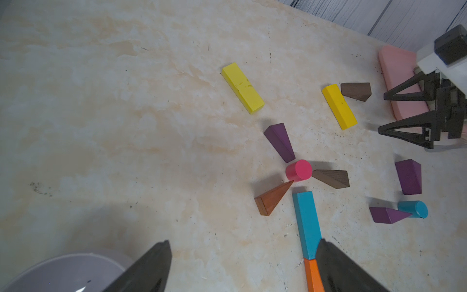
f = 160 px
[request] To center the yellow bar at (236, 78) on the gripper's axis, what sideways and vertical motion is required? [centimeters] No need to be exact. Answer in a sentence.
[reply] The in-plane displacement from the gripper axis to the yellow bar at (236, 78) amounts to 1 centimeter to the left and 7 centimeters up.
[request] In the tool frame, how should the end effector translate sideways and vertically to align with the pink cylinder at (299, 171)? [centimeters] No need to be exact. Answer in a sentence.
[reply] The alignment correction needed for the pink cylinder at (299, 171) in gripper coordinates is 9 centimeters to the right and 5 centimeters down.
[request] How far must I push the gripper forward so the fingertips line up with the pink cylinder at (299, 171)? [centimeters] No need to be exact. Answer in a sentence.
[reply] Only counting the approach direction, the pink cylinder at (299, 171) is forward of the fingertip plane by 15 centimeters.
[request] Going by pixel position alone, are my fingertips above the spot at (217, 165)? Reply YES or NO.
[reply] NO.
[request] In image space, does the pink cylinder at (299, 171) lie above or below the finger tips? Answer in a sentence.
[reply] The pink cylinder at (299, 171) appears above the finger tips in the photo.
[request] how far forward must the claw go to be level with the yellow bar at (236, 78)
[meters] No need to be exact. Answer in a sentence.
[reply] The axial distance from the jaws to the yellow bar at (236, 78) is 0.25 meters.
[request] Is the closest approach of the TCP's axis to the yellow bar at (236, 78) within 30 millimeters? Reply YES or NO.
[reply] NO
